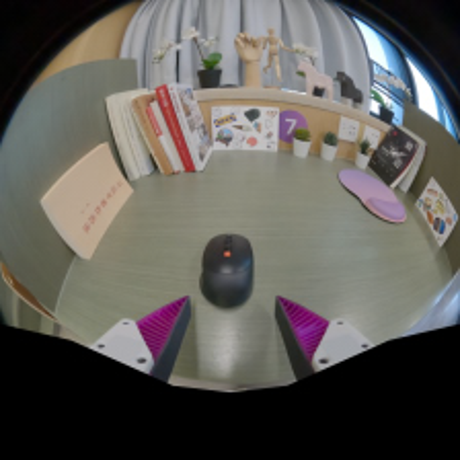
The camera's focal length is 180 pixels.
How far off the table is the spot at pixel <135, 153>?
It's 0.075 m up.
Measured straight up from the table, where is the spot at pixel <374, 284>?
It's 0.000 m up.
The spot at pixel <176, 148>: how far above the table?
It's 0.072 m up.
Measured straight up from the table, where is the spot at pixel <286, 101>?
It's 0.175 m up.
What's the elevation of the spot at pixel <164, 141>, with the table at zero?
Its height is 0.096 m.
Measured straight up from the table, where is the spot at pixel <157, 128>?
Its height is 0.132 m.
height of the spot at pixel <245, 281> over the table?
It's 0.020 m up.
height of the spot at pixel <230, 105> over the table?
Its height is 0.152 m.
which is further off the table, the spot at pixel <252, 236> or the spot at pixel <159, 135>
The spot at pixel <159, 135> is higher.
